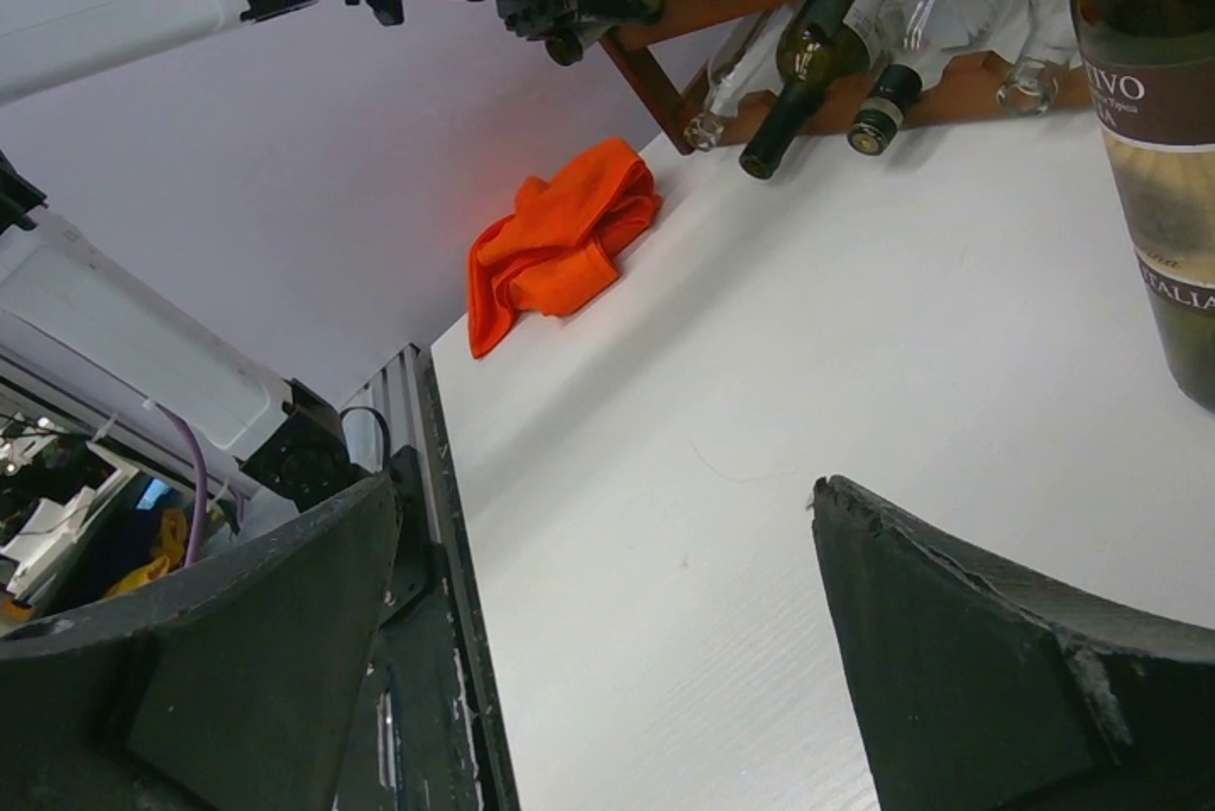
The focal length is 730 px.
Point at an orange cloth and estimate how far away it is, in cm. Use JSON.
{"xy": [542, 268], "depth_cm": 67.9}
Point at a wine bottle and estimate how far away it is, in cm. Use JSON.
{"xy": [742, 70], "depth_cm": 63.2}
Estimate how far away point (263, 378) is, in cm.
53.4
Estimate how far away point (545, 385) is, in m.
0.629
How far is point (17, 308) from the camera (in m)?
0.435
